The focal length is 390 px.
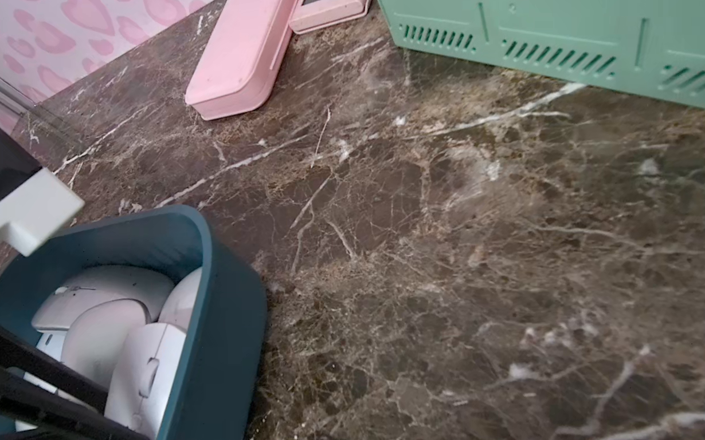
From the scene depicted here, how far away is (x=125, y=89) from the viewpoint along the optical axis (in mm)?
533

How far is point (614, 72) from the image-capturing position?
197mm

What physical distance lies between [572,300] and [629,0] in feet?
0.389

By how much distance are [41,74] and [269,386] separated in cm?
76.9

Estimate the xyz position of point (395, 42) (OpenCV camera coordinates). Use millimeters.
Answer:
(32, -123, 300)

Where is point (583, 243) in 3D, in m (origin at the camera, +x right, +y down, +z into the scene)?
(0.106, 0.011, 0.177)

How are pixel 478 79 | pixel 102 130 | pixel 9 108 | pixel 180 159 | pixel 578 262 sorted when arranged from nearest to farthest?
pixel 578 262 < pixel 478 79 < pixel 180 159 < pixel 102 130 < pixel 9 108

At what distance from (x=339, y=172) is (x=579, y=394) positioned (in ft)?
0.602

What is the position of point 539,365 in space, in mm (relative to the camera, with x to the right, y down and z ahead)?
(80, 59, 162)

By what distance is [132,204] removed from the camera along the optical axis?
1.275 feet

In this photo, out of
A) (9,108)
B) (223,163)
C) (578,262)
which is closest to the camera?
(578,262)

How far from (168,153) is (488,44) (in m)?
0.315

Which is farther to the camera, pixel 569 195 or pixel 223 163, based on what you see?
pixel 223 163

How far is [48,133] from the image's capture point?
610mm

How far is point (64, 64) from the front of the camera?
2.224 ft

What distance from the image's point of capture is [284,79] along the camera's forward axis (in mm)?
358

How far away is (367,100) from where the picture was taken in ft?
0.954

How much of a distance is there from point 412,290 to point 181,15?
22.56 inches

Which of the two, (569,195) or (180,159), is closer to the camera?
(569,195)

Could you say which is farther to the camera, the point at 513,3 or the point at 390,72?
the point at 390,72

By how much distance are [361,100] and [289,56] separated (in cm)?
11.9

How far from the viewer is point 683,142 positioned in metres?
0.179

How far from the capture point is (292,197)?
28.1 cm
